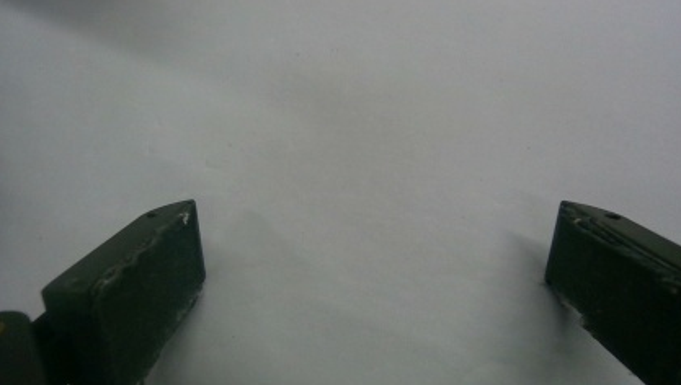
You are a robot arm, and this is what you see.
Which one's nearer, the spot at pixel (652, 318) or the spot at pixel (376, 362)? the spot at pixel (652, 318)
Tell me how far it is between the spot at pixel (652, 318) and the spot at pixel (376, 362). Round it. 2 inches
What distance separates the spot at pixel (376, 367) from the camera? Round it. 4 inches
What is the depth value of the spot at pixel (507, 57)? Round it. 5 inches
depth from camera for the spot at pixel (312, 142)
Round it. 5 inches
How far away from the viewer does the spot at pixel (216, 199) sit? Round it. 4 inches
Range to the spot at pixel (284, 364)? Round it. 4 inches
